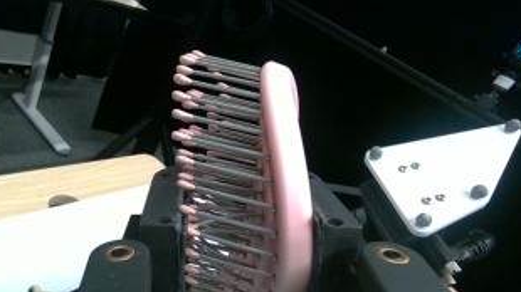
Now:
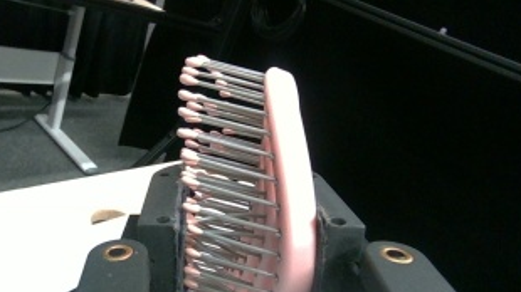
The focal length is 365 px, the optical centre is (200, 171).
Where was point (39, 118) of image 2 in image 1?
[16, 97]
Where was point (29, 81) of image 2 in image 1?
[6, 61]
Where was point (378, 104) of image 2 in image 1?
[328, 109]
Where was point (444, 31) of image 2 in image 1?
[385, 49]
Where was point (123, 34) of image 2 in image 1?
[103, 18]
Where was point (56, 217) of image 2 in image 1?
[22, 200]
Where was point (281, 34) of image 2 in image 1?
[248, 36]
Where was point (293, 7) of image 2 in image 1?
[260, 12]
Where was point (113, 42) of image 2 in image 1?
[92, 26]
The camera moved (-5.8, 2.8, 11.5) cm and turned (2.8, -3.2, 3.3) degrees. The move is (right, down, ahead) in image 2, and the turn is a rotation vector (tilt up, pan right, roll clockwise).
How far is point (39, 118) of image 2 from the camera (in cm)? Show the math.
In image 1: (16, 97)
Lens distortion: small
Corrected for the turn = (16, 97) rotated by (-2.8, 3.2, -3.3) degrees = (39, 127)
Shift in y = 127 - 118 = 9 px, too small to triangulate
Depth ≈ 177.6 cm
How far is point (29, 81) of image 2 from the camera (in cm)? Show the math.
In image 1: (6, 61)
Lens distortion: small
Corrected for the turn = (6, 61) rotated by (-2.8, 3.2, -3.3) degrees = (28, 93)
Shift in y = 93 - 81 = 12 px
Pixels from centre = 93 - 171 = -78 px
Depth = (focal length × move down - pixels from centre × move ahead) / shift = (365 × 2.8 - (-78) × 11.5) / 12 = (1022 - (-897)) / 12 = 1919 / 12 = 159.9 cm
